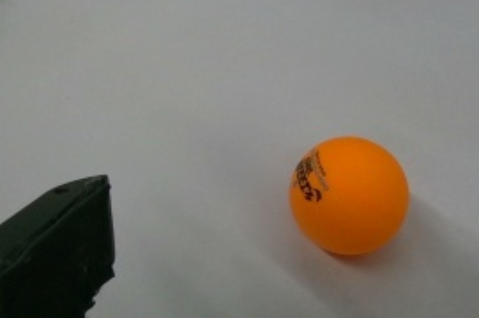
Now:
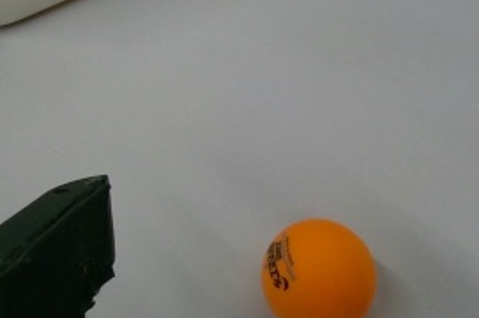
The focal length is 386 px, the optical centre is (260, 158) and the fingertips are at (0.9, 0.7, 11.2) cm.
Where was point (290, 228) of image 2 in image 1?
[320, 145]
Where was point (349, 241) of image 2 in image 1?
[382, 155]
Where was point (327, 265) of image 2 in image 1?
[361, 175]
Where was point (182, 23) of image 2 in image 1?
out of view
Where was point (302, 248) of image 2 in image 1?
[334, 160]
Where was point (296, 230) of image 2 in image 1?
[326, 146]
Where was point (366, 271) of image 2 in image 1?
[401, 183]
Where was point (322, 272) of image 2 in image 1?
[356, 182]
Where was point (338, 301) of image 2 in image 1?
[373, 210]
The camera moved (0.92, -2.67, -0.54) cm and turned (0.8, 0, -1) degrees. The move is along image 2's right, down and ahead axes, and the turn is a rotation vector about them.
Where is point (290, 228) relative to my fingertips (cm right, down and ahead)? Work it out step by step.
Same point in image 1: (320, 145)
Lens distortion: small
Corrected for the turn = (320, 145) rotated by (-0.8, 0, 1) degrees = (320, 151)
Disparity in y = 151 - 228 = -77 px
Pixels from centre = 151 - 158 = -7 px
Depth = (focal length * move down - pixels from centre * move ahead) / disparity = (386 * (-2.67) - (-7) * (-0.54)) / (-77) = (-1030.62 - 3.78) / (-77) = -1034.4 / (-77) = 13.4 cm
Right of the camera = (x - centre x) * depth / focal length = (290 - 260) * 13.4 / 386 = 1.0 cm
Down from the camera = (y - centre y) * depth / focal length = (228 - 158) * 13.4 / 386 = 2.4 cm
From the fingertips = (right, down, depth) - fingertips = (1.0, 2.4, 13.4) - (0.9, 0.7, 11.2) = (0.1, 1.7, 2.2) cm
Would the fingertips close on that exact spot? no
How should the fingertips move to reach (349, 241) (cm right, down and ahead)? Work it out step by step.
Same point in image 1: (382, 155)
Lens distortion: small
Corrected for the turn = (382, 155) rotated by (-0.8, 0, 1) degrees = (382, 163)
Disparity in y = 163 - 241 = -78 px
Pixels from centre = 163 - 158 = 5 px
Depth = (focal length * move down - pixels from centre * move ahead) / disparity = (386 * (-2.67) - 5 * (-0.54)) / (-78) = (-1030.62 - (-2.7)) / (-78) = -1027.92 / (-78) = 13.2 cm
Right of the camera = (x - centre x) * depth / focal length = (349 - 260) * 13.2 / 386 = 3.0 cm
Down from the camera = (y - centre y) * depth / focal length = (241 - 158) * 13.2 / 386 = 2.8 cm
From the fingertips = (right, down, depth) - fingertips = (3.0, 2.8, 13.2) - (0.9, 0.7, 11.2) = (2.1, 2.1, 2.0) cm
Would the fingertips close on that exact spot? no
